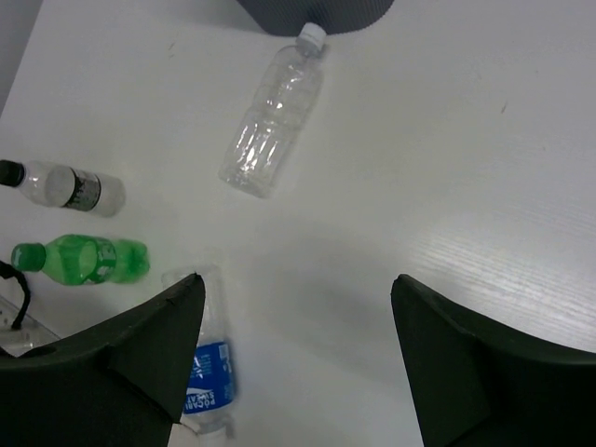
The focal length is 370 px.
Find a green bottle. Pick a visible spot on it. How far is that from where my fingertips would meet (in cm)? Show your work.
Where the fingertips would meet: pixel (297, 281), depth ≈ 14.9 cm
Green bottle: pixel (75, 260), depth ≈ 41.8 cm
Forward = object depth - fingertip depth = 41.8 - 14.9 = 26.9 cm
Right of the fingertips ≈ -26.1 cm
Down from the fingertips ≈ 1.6 cm
Total distance = sqrt(forward^2 + right^2 + down^2) = sqrt(26.9^2 + (-26.1)^2 + 1.6^2) = 37.5 cm
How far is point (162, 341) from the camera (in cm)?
10.1
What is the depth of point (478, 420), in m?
0.08
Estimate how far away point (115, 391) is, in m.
0.08
